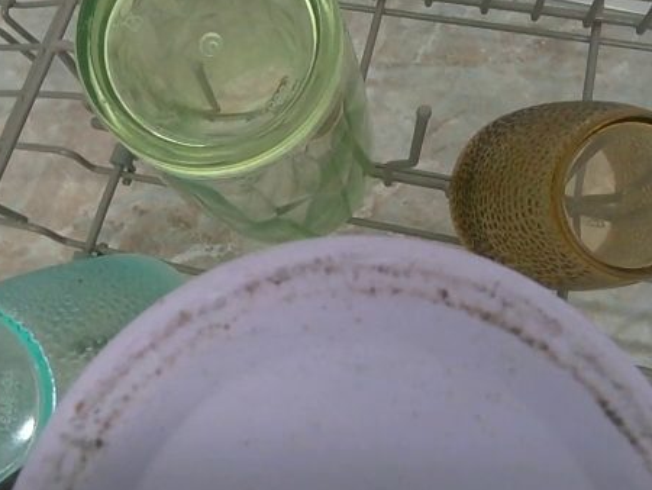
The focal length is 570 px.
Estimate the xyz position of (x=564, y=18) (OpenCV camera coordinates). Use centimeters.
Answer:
(13.8, -13.1, 31.7)

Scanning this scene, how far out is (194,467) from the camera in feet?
0.214

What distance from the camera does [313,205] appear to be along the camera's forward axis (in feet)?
0.588

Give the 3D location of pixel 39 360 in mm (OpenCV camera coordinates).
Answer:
(-78, 31, 156)

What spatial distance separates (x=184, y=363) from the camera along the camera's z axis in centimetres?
6.7

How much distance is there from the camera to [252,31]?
12.4 centimetres

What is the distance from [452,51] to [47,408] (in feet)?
0.892

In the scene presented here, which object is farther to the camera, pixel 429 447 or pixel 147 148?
pixel 147 148

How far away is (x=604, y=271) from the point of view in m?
0.159

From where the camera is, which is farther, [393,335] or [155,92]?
[155,92]

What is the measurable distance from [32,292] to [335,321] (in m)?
0.140

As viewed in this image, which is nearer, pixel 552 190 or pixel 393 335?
pixel 393 335

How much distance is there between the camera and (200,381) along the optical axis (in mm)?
68

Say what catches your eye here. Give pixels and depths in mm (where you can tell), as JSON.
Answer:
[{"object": "tall pale green cup", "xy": [220, 44], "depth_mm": 125}, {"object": "amber cup", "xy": [575, 196]}, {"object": "lilac cup", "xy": [358, 421], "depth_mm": 65}]

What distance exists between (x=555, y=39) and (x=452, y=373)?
0.305 metres

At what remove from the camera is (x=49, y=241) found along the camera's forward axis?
315mm

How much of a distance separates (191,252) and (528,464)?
25.9 cm

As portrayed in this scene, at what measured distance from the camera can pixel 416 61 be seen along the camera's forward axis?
0.322m
